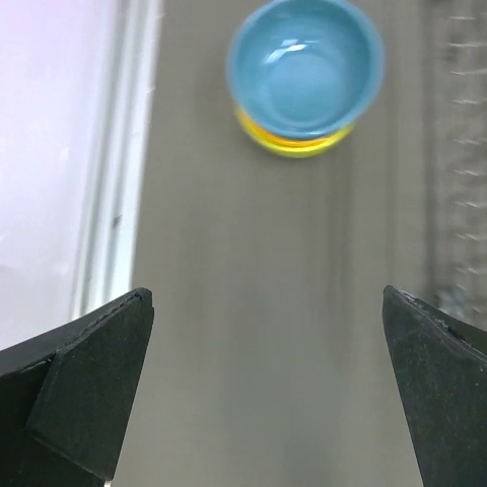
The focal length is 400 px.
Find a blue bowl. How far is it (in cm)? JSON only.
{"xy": [305, 60], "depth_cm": 33.9}
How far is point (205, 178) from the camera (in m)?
0.407
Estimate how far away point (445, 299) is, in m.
0.361
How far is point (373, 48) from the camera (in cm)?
29.9
